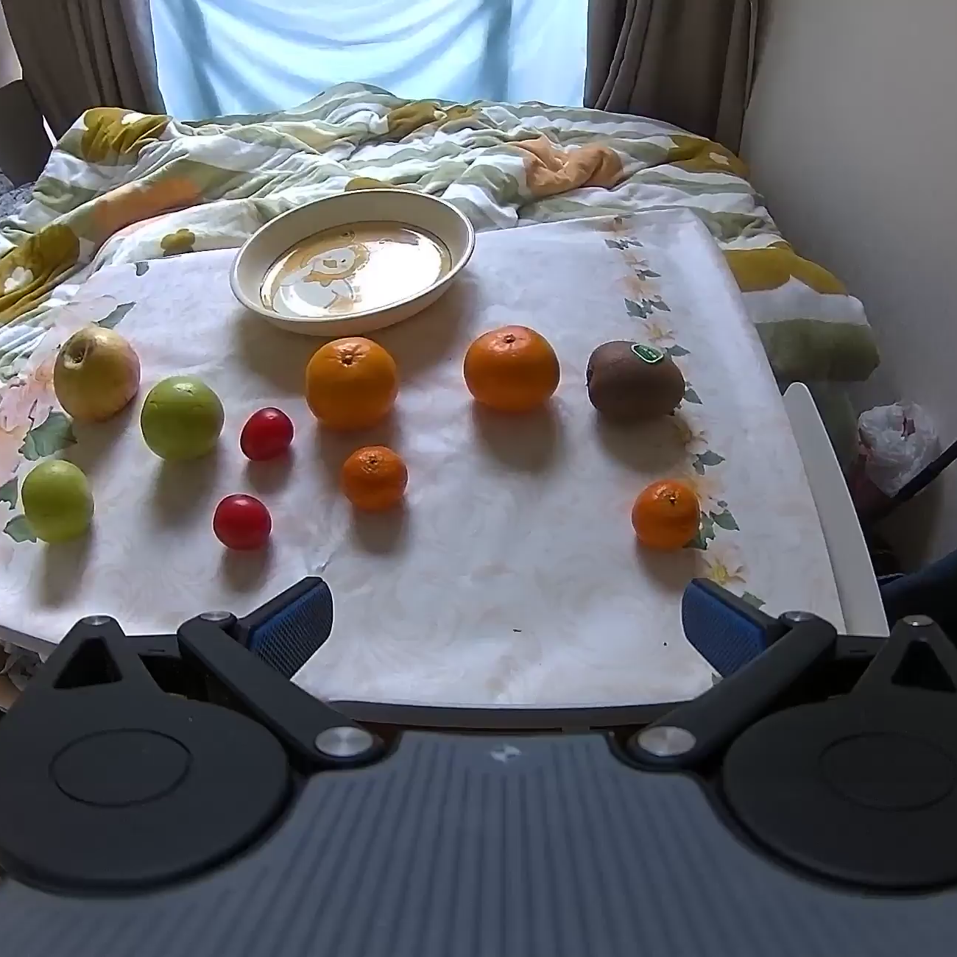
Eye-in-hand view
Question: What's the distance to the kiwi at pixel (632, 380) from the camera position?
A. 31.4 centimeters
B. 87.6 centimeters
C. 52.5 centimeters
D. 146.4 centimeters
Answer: A

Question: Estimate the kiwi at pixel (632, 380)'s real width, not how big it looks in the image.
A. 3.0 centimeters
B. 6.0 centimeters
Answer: B

